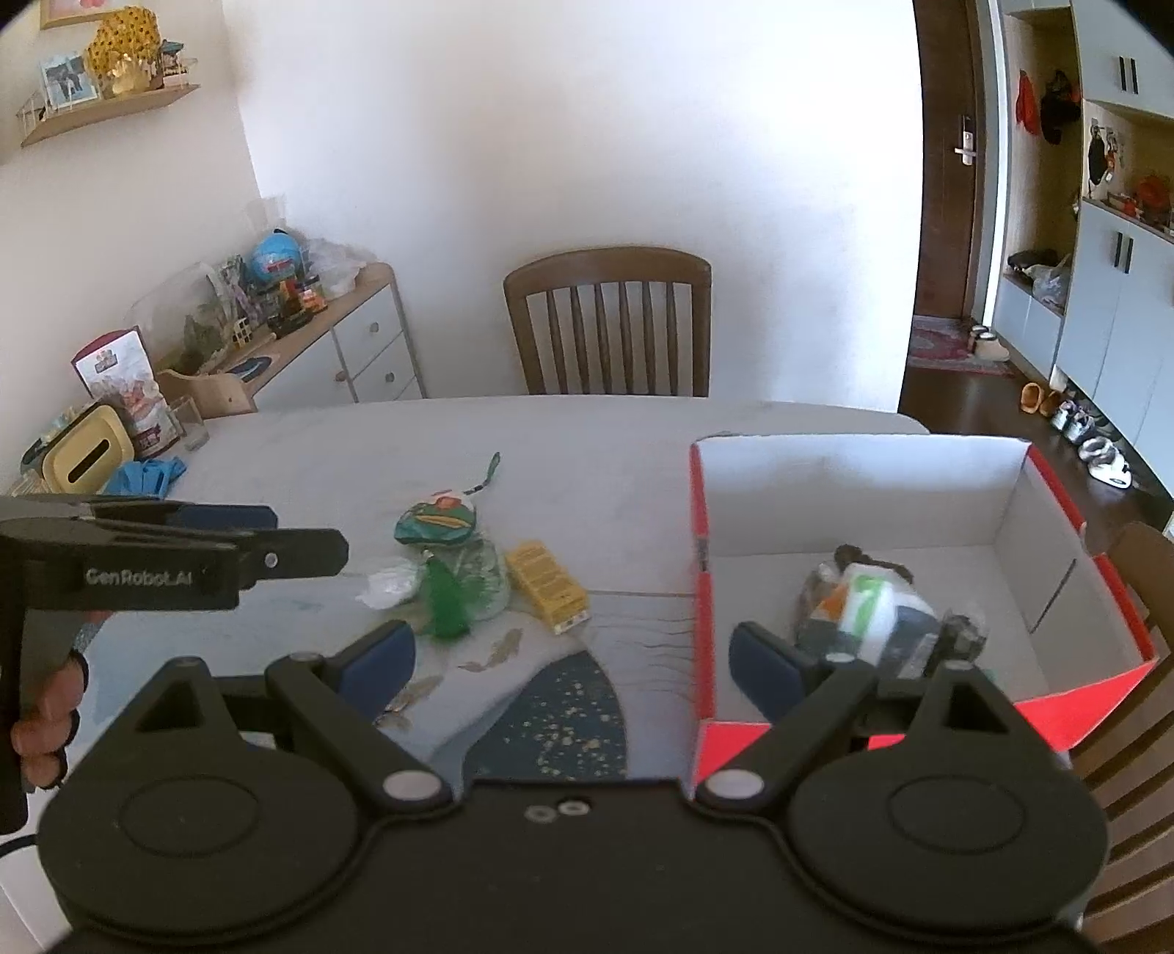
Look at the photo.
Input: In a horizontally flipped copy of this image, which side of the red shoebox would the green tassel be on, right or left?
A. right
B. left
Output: A.
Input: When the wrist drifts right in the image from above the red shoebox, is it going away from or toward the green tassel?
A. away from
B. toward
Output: A.
